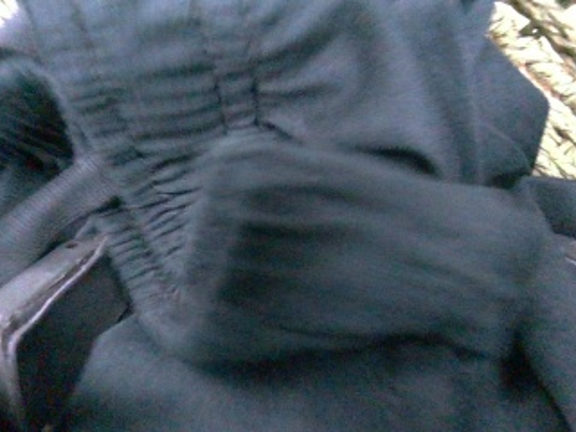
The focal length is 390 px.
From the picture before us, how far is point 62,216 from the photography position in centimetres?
8.3

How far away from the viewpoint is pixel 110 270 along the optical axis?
0.260 ft

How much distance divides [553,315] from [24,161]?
0.376 ft

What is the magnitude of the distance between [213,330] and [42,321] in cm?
2.8

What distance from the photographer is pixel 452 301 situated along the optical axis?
7.0 cm

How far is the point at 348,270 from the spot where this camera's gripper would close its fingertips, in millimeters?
43

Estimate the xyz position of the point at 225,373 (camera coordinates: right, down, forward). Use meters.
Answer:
(-0.011, 0.028, 0.070)

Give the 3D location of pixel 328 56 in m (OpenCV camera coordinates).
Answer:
(0.008, -0.031, 0.077)

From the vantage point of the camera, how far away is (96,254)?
7.7cm

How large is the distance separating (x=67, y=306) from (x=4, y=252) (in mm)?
28

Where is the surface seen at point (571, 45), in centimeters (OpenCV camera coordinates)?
(8.3, -5.0, 11.4)

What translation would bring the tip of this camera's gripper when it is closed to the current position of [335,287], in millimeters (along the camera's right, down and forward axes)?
(-1, 5, -43)

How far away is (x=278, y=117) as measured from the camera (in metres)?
0.08

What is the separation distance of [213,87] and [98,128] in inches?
0.98

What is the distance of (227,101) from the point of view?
77 millimetres

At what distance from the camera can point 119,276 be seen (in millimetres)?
80

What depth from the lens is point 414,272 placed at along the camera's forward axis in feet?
0.23

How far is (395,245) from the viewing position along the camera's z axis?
0.230 ft
